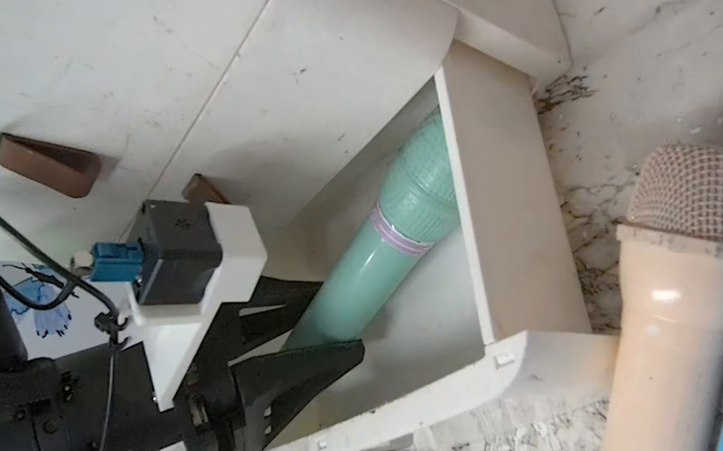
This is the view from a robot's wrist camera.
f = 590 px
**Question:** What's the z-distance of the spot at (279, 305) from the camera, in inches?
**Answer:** 12.8 in

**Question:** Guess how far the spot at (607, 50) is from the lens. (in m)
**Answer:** 0.269 m

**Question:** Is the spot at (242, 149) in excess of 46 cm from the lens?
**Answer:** No

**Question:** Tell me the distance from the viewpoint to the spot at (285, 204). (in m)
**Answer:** 0.322 m

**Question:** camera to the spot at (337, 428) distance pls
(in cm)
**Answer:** 26.6 cm

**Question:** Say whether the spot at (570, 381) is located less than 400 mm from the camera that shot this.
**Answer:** Yes

